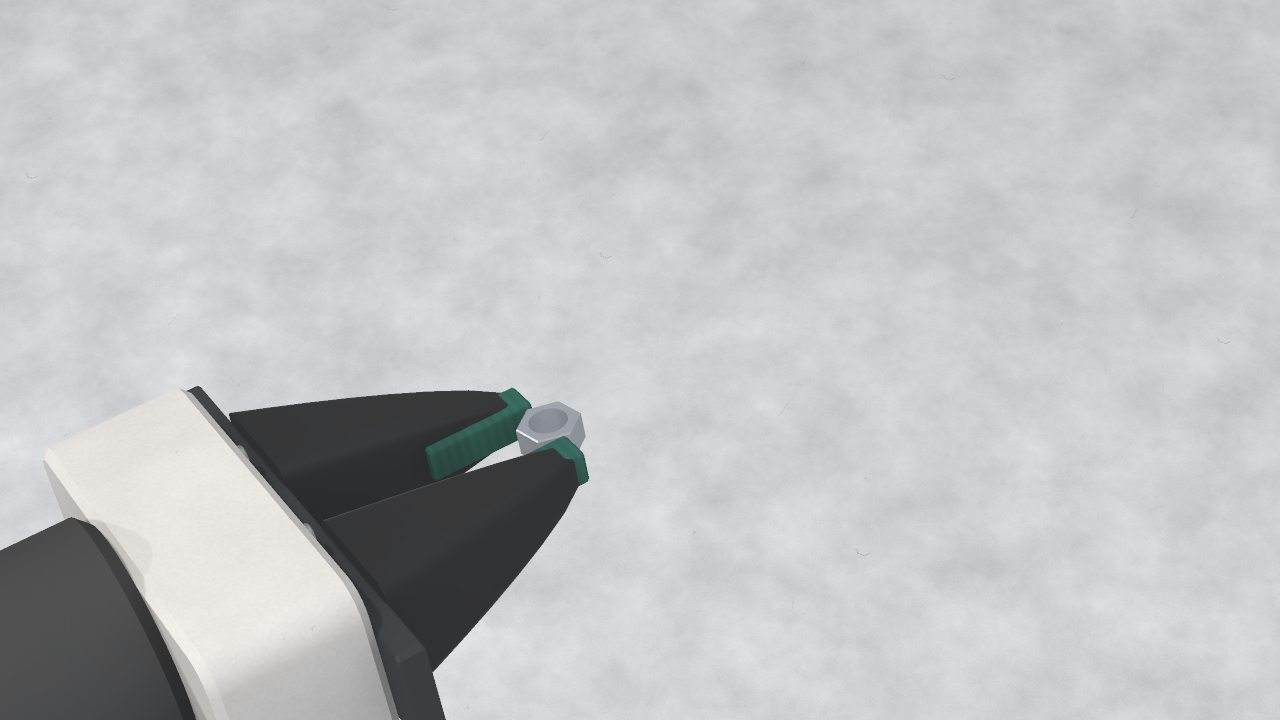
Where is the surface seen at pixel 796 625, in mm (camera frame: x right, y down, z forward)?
(104, 177, 1659)

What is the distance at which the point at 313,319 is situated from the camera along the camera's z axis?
6.019 ft

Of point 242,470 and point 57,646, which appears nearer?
point 57,646

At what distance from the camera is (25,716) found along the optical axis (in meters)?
0.477

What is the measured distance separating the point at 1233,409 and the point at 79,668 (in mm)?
1382

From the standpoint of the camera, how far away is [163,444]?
52.6cm

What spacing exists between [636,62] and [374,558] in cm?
151.6

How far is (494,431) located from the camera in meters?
0.549

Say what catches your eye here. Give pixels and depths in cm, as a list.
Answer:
- nut [549, 426]: 55.2 cm

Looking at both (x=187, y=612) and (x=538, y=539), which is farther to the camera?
(x=538, y=539)

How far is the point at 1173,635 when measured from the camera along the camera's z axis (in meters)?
1.645

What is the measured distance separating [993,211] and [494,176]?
15.06 inches

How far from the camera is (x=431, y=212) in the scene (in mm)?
1896

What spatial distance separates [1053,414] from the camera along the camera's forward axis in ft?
5.774

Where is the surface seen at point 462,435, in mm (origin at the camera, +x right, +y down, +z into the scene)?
(-39, 17, 545)

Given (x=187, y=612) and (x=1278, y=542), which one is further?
(x=1278, y=542)

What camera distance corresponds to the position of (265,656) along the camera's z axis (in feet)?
1.550

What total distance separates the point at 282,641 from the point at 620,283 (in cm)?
137.8
